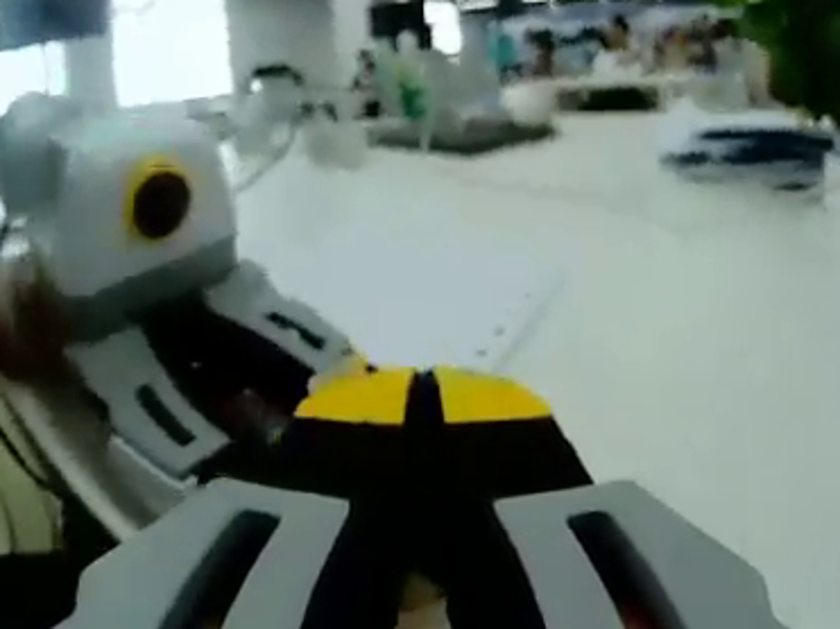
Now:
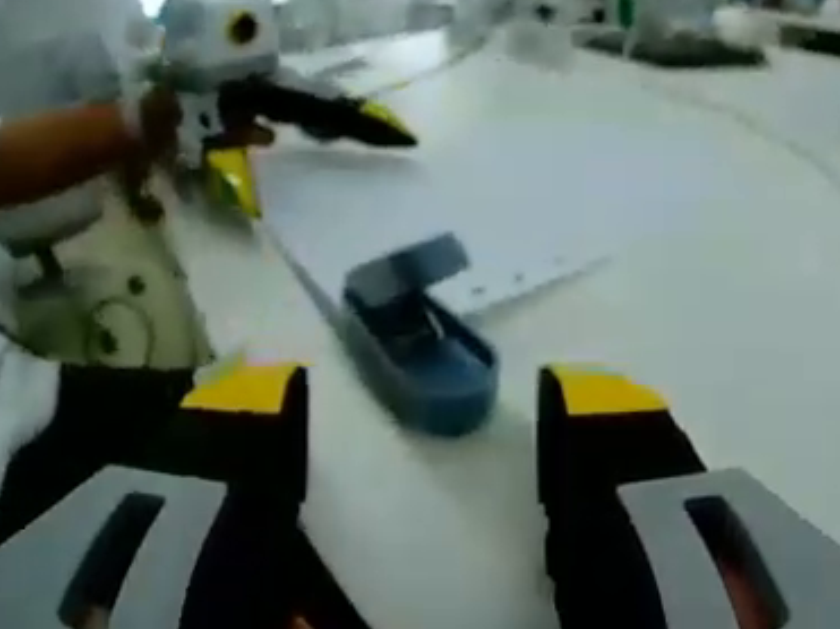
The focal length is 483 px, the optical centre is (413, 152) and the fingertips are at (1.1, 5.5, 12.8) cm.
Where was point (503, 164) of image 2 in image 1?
[355, 278]
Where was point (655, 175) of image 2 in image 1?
[508, 262]
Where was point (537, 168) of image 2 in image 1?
[392, 277]
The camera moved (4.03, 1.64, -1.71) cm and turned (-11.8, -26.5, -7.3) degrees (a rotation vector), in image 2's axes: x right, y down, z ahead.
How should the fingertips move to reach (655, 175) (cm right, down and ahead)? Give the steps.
Match in image 1: (508, 262)
Lens distortion: too large to triangulate
Depth ≈ 28.2 cm
Right of the camera ≈ 15.5 cm
Down from the camera ≈ 1.5 cm
From the fingertips = (right, down, depth) - fingertips = (15.5, 1.5, 28.2) - (1.1, 5.5, 12.8) = (14.4, -4.0, 15.4) cm
Between the fingers? no
